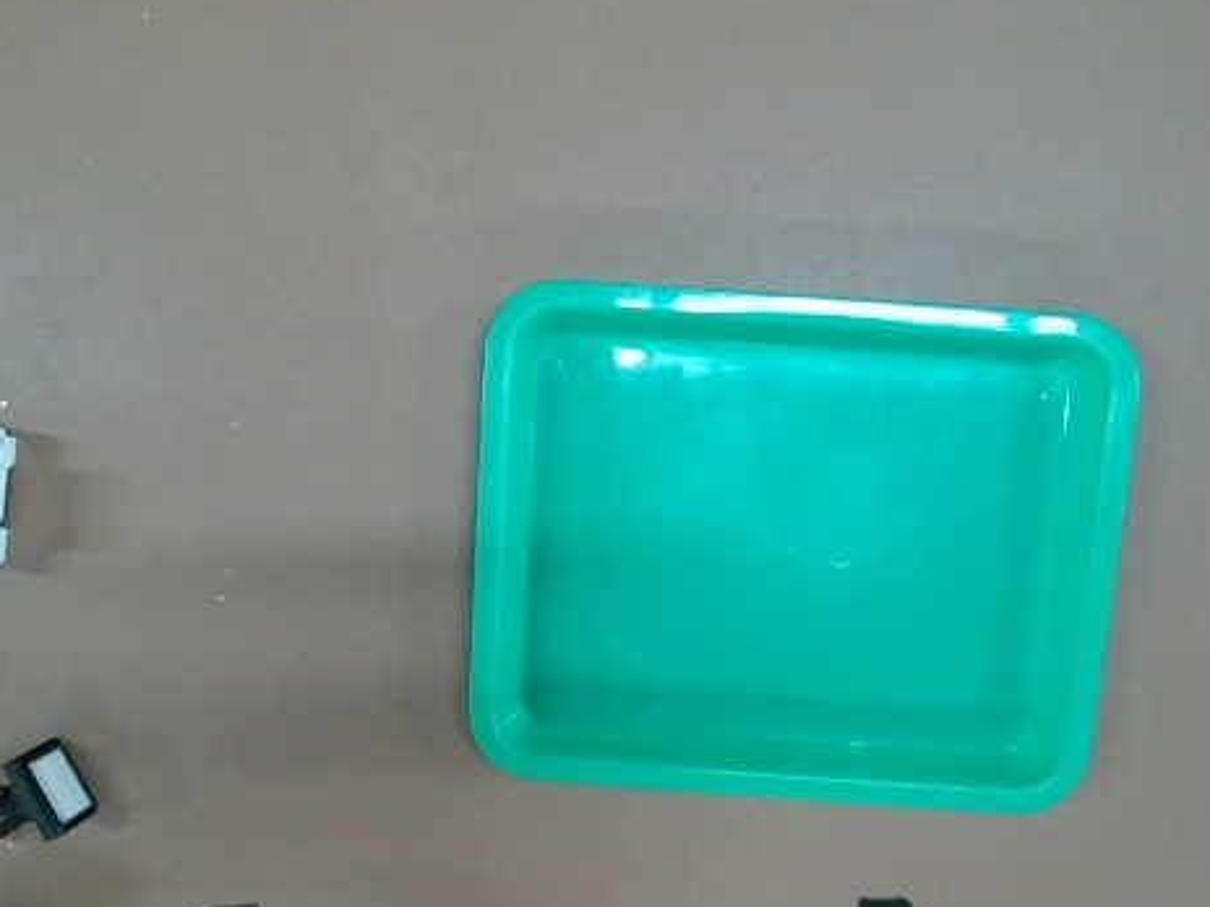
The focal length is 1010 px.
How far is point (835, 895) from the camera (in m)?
0.58
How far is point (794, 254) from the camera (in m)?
0.53
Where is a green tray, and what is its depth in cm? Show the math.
Position in the image: (796, 535)
Edge pixels: (479, 525), (1114, 568)
Size in the image = √((1114 - 479)² + (568 - 525)²) = 636 px
Real size ≈ 33.1 cm
Distance from the camera = focal length · real size / size in the image = 1010 · 33.1 / 636 = 52.6 cm
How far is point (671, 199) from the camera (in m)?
0.53
